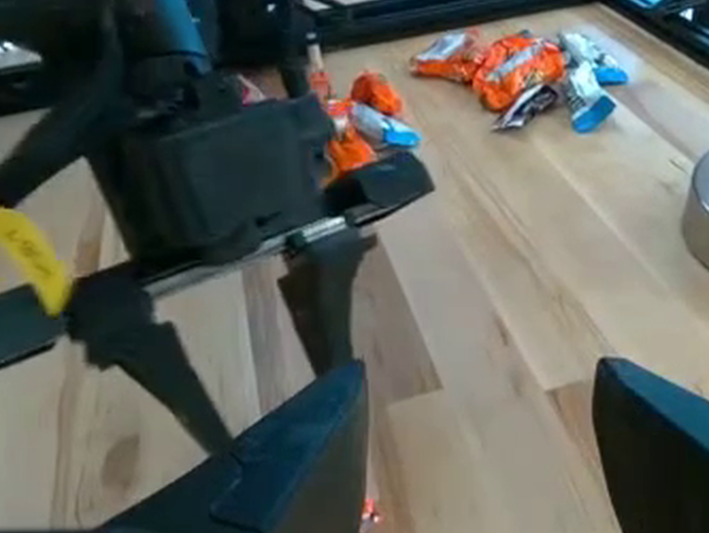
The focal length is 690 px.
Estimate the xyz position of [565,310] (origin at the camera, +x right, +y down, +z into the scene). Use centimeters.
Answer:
(11.5, 2.4, 36.4)

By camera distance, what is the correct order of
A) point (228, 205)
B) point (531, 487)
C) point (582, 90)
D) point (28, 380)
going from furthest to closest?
1. point (582, 90)
2. point (28, 380)
3. point (531, 487)
4. point (228, 205)

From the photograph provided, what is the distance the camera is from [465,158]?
0.50 m

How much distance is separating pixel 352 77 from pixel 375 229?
24.2 cm

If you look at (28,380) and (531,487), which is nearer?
(531,487)

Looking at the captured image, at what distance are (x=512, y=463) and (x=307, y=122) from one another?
17.2cm

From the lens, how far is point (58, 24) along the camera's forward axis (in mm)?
200

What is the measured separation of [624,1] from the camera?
67.3cm

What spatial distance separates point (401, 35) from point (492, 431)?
0.50 m

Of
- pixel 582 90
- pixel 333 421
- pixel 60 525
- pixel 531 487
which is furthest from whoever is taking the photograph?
pixel 582 90

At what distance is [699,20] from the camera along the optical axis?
621 millimetres

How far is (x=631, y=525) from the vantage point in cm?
8.7

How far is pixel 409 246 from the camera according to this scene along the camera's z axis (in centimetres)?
42.8

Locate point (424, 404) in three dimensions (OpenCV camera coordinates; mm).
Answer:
(35, 65, 328)

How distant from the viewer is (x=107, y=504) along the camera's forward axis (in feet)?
1.03

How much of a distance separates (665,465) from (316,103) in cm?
16.8

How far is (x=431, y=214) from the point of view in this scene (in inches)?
17.68

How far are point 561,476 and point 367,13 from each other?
1.872 feet

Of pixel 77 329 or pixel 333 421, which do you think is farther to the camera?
pixel 77 329

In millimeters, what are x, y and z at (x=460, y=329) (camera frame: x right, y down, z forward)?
(58, 33, 364)

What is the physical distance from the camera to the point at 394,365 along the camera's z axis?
351 mm

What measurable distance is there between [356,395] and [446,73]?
1.807 feet

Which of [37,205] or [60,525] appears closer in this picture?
[60,525]
